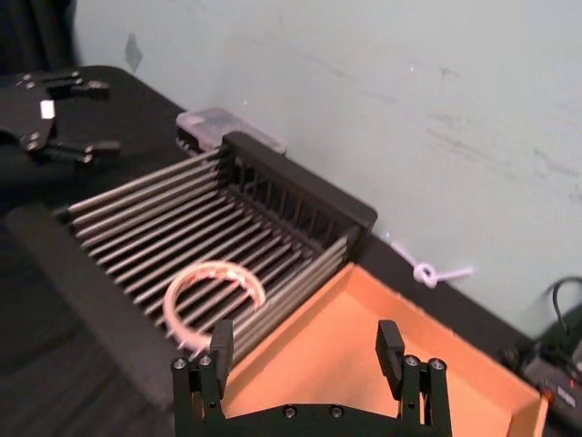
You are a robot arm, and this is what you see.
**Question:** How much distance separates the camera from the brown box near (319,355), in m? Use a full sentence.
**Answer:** Looking through the camera, the brown box near (319,355) is about 0.333 m away.

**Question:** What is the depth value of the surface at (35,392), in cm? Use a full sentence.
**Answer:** In this image, the depth of the surface at (35,392) is roughly 27.2 cm.

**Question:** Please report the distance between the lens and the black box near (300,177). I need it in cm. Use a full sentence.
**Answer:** The camera is separated from the black box near (300,177) by 39.6 cm.

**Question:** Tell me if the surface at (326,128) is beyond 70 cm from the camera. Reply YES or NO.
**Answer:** NO

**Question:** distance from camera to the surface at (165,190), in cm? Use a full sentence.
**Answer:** The depth of the surface at (165,190) is 40.8 cm.

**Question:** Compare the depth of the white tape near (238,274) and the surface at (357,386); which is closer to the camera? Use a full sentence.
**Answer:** Measured from the camera, the closer of the white tape near (238,274) and the surface at (357,386) is the surface at (357,386).

